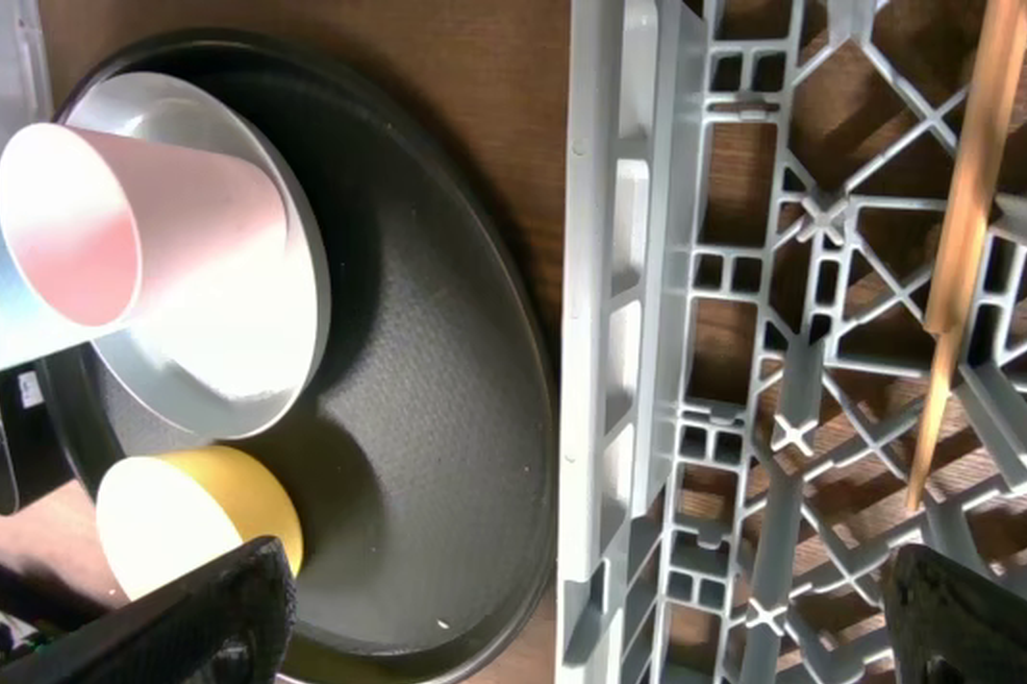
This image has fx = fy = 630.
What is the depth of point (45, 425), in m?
0.40
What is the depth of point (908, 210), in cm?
20.7
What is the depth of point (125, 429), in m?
0.41
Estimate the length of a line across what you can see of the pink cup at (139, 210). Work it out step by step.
Actual size ≈ 7.3 cm
Endpoints: (120, 322), (152, 142)
Size in pixels = √((152 − 120)² + (322 − 142)²) = 183 px
